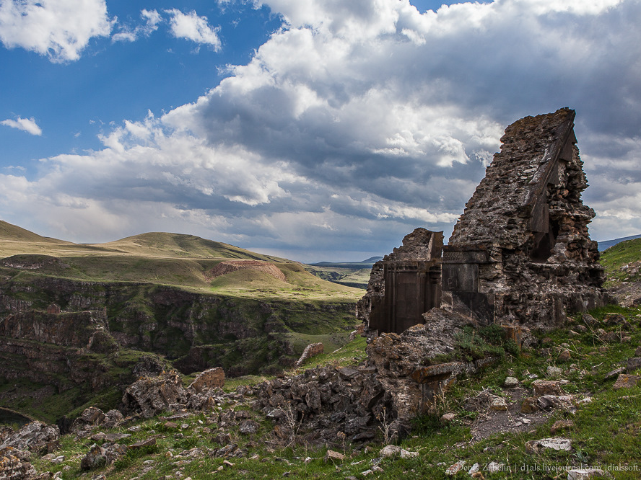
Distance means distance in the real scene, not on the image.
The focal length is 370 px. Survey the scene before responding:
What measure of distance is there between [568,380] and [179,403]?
11990 mm

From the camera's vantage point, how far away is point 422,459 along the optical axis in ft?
16.4

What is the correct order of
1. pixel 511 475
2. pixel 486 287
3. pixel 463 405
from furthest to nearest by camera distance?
1. pixel 486 287
2. pixel 463 405
3. pixel 511 475

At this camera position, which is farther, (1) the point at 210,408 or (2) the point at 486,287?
(1) the point at 210,408

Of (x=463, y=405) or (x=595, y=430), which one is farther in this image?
(x=463, y=405)

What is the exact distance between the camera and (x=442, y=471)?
4.54m

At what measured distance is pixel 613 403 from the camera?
485cm

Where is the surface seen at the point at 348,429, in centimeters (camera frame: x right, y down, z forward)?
(58, 403, 778)

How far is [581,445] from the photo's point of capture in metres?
4.15

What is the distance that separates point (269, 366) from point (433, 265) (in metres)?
65.6

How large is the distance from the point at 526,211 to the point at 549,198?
149 centimetres

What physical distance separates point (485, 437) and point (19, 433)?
14351 mm

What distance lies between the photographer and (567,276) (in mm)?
10168

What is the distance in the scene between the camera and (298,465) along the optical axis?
6.38 m

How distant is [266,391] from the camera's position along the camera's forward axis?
1207cm

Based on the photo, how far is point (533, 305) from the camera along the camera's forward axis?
30.1 feet

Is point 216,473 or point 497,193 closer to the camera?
point 216,473

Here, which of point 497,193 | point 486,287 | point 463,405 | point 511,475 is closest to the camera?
point 511,475

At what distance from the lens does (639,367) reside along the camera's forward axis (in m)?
5.90

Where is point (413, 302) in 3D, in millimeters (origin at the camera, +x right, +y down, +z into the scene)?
(3653, 2473, 14563)

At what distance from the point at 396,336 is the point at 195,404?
879 centimetres

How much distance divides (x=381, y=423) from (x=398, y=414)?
914mm

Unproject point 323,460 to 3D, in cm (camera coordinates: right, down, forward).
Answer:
(5, 379, 628)
